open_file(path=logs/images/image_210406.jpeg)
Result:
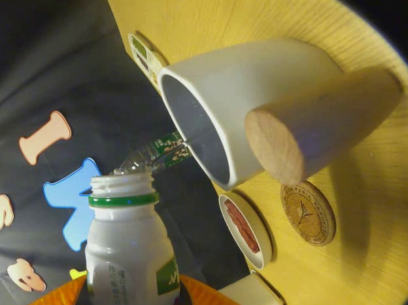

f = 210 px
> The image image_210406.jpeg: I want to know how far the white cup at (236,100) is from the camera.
I'd estimate 0.095m.
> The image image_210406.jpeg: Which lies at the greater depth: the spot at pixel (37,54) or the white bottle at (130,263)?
The spot at pixel (37,54) is deeper.
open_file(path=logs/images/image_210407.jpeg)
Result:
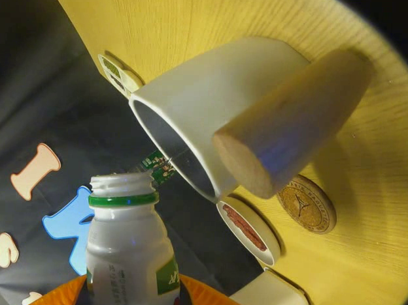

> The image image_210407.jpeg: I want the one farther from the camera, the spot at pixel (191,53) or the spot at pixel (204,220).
I'd go with the spot at pixel (204,220).
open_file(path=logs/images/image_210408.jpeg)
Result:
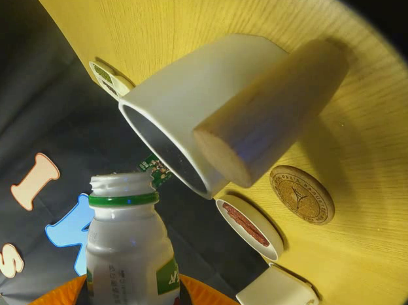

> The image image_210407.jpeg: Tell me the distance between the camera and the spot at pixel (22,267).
0.541m from the camera.
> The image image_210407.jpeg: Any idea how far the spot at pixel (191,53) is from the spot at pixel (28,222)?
It's about 0.911m.
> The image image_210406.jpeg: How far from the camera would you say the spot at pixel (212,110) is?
It's 0.092m away.
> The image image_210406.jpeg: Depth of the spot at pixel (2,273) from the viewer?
Roughly 0.531m.
